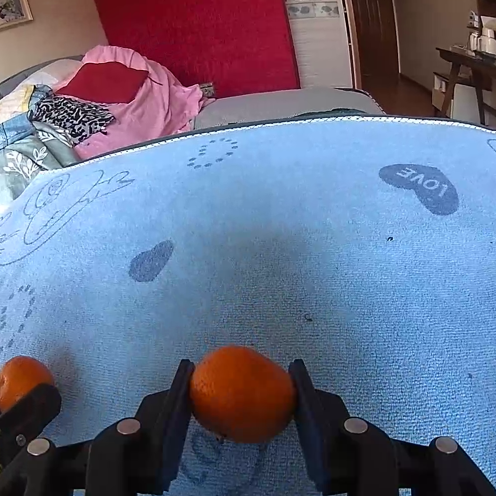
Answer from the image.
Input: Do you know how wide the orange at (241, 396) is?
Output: My estimate is 36 mm.
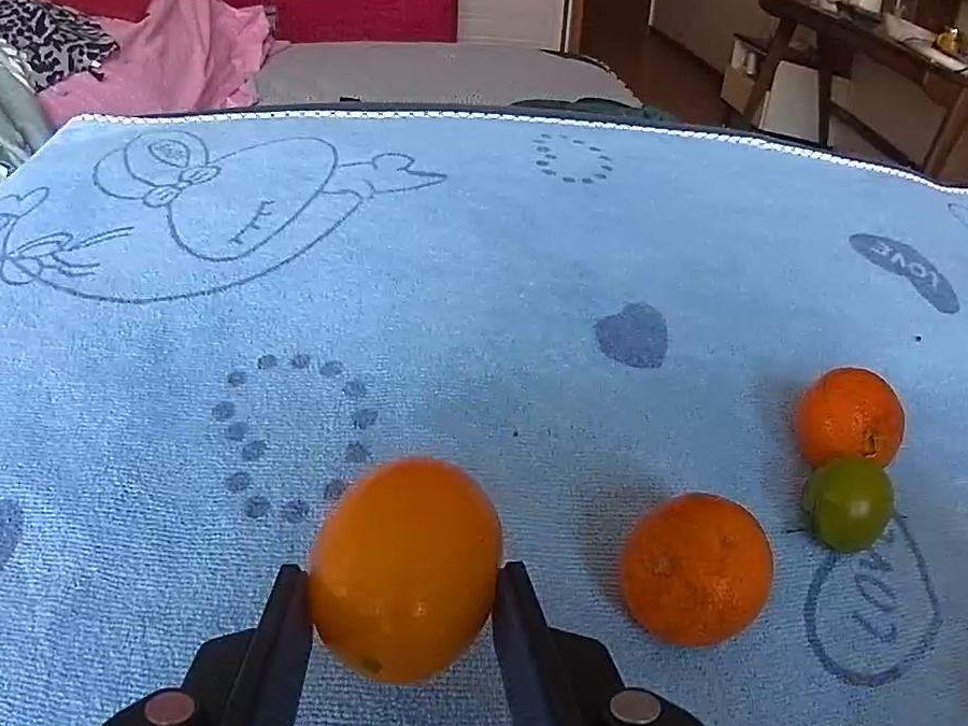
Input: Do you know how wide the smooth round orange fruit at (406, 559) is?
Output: My estimate is 34 mm.
